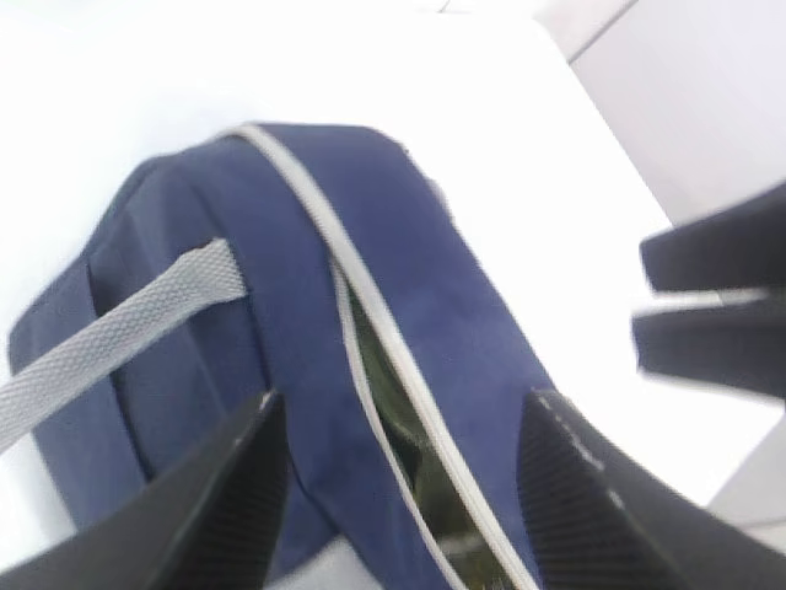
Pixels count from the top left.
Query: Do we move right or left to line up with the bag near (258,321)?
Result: Should be left.
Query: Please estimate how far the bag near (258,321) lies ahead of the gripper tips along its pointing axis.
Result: I'd say 6.2 centimetres.
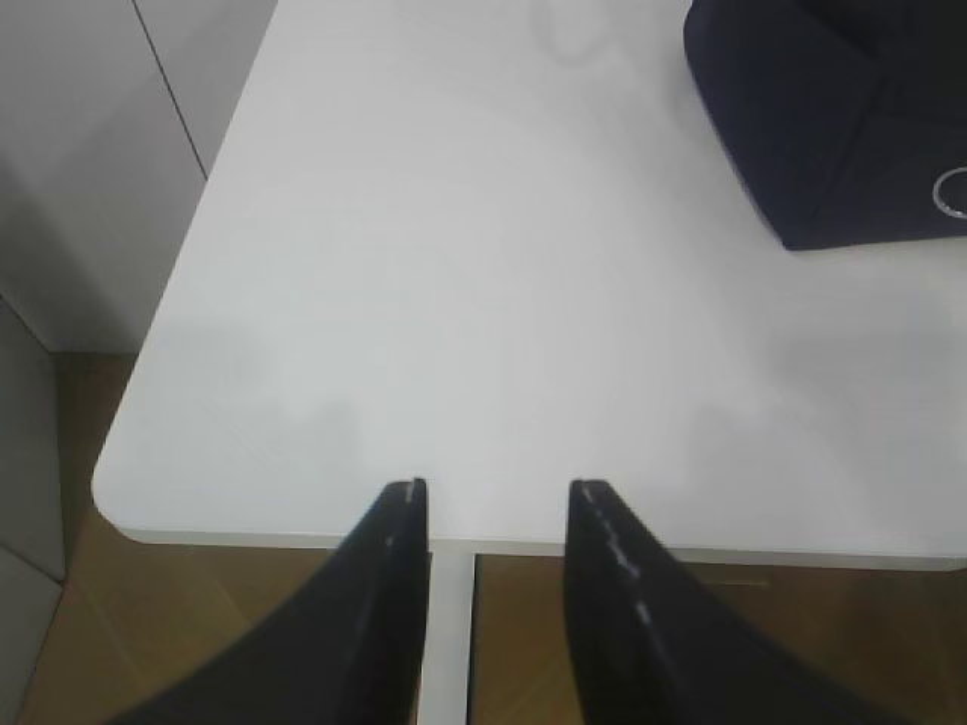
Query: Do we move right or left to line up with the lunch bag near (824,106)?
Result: Should be right.
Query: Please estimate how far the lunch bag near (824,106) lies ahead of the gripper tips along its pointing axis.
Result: I'd say 29.5 centimetres.
